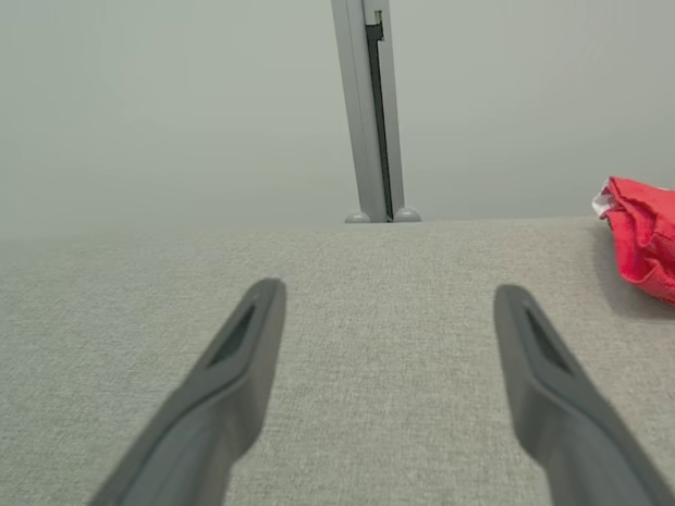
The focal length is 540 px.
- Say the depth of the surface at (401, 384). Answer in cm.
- It's roughly 25.7 centimeters from the lens.
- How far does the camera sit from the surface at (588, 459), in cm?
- 6.6 centimeters or so.
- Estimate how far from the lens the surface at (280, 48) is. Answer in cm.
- Somewhere near 65.8 centimeters.
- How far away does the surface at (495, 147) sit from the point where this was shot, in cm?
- 66.0 centimeters or so.
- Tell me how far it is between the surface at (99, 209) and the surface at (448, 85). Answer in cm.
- That's roughly 54.7 centimeters.
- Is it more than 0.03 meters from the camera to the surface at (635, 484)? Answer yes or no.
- Yes
